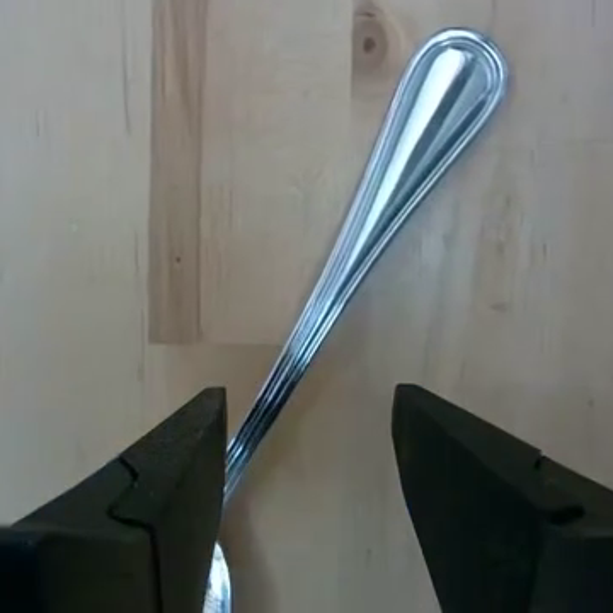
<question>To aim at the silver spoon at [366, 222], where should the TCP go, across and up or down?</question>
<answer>right 13 millimeters / up 32 millimeters</answer>
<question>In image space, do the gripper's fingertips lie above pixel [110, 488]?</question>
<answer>yes</answer>
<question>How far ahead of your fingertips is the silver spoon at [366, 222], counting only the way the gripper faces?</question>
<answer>25 millimeters</answer>
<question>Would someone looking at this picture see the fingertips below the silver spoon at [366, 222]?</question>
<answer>yes</answer>
